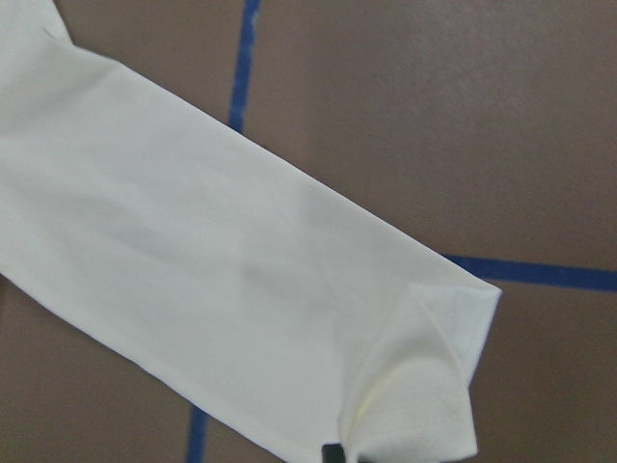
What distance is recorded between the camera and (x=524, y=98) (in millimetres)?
236

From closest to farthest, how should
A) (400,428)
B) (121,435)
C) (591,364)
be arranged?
(400,428)
(591,364)
(121,435)

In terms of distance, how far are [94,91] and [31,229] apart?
97mm

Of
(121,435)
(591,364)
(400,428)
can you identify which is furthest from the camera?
(121,435)

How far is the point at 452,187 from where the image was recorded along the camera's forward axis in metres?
0.237

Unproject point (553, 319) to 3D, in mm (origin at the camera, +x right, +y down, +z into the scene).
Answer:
(120, 44, 219)

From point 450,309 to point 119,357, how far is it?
0.190 metres

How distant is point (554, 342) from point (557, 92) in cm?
12.9

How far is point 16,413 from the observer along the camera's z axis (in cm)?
26.9

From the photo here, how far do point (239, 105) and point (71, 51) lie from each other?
0.125 m

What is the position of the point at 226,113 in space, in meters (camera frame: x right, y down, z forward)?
(-0.051, -0.071, 0.269)

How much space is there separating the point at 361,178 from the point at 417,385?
0.389ft

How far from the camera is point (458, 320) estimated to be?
0.733 ft

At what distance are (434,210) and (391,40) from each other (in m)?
0.102

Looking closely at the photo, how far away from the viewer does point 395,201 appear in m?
0.242

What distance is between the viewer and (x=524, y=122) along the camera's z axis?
0.768ft

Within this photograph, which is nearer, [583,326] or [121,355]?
[583,326]

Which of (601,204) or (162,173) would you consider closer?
(601,204)

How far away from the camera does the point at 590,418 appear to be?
0.688 feet

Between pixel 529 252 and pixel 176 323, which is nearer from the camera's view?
pixel 529 252

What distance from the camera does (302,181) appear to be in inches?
9.93

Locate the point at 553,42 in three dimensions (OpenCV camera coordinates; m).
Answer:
(0.130, -0.100, 0.236)

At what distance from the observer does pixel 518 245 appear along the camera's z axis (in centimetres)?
22.6
